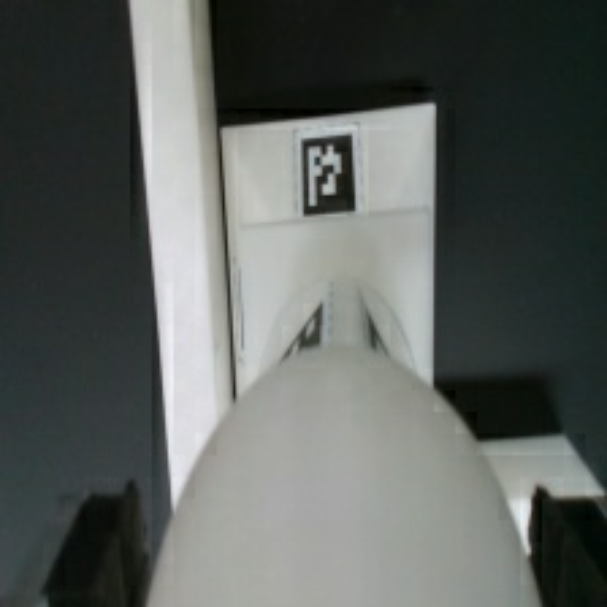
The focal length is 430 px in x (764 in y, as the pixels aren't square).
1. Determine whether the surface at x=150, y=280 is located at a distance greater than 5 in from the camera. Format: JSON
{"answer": true}
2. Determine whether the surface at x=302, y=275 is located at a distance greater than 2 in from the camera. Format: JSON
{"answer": true}
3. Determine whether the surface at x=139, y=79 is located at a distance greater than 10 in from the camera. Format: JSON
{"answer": false}
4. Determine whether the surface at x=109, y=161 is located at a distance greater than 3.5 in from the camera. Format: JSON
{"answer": true}
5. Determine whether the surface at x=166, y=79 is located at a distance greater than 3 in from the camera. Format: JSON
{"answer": true}
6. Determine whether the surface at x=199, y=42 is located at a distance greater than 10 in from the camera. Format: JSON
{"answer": false}
